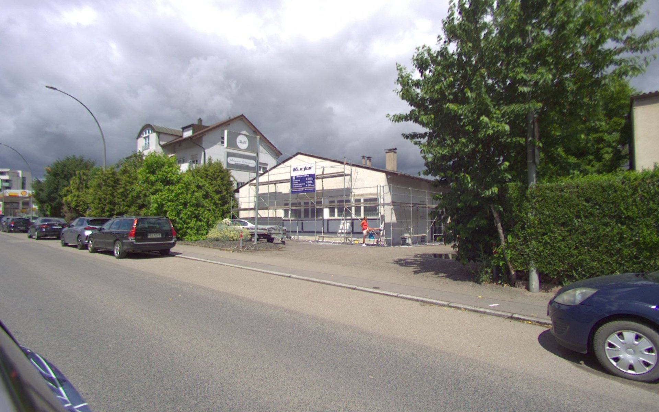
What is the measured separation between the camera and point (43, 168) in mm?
33084

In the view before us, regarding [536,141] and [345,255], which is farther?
[345,255]

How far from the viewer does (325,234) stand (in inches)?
958

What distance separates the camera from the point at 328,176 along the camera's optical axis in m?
24.3

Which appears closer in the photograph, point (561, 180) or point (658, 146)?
point (561, 180)

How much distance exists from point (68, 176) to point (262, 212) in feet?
67.0

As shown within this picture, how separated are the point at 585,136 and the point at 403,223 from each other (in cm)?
1664

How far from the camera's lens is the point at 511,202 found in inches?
277

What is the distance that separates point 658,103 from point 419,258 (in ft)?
33.9

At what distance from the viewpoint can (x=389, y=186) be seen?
21607mm

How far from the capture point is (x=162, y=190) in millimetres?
17920

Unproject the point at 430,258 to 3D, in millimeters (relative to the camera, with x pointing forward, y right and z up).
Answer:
(12557, 3910, -1916)

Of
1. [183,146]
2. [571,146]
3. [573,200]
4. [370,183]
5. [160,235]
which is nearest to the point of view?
[573,200]

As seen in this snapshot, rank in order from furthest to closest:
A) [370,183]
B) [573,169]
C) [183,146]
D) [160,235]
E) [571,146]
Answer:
[183,146], [370,183], [160,235], [571,146], [573,169]

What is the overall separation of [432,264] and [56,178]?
37651 millimetres

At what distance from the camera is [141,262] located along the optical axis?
37.0 ft

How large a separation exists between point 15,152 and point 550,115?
54.4 meters

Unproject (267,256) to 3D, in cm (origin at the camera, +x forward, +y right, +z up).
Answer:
(1296, -215, -191)

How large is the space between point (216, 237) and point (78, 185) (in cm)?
2340

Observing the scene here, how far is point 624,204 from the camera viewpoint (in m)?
5.91

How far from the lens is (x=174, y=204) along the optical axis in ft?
59.0

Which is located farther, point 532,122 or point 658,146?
point 658,146

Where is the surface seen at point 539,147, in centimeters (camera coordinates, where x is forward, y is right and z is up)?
(686, 430, 112)
